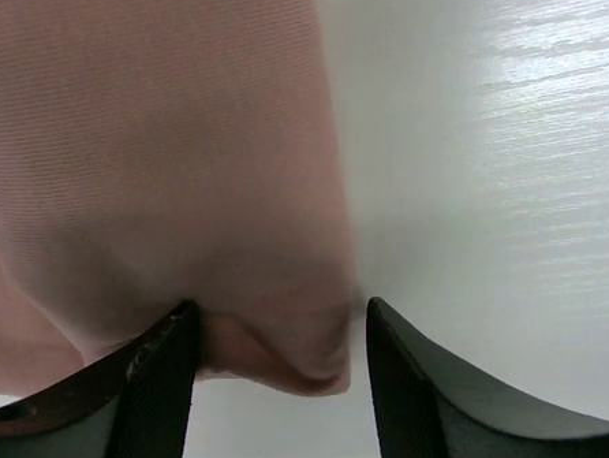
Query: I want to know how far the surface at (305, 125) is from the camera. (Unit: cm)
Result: 11.9 cm
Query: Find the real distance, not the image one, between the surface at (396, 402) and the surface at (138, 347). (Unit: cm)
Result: 5.3 cm
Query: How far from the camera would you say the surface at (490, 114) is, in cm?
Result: 12.2 cm
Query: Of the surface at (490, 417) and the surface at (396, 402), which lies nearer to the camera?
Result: The surface at (490, 417)
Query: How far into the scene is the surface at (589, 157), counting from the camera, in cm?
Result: 12.4 cm
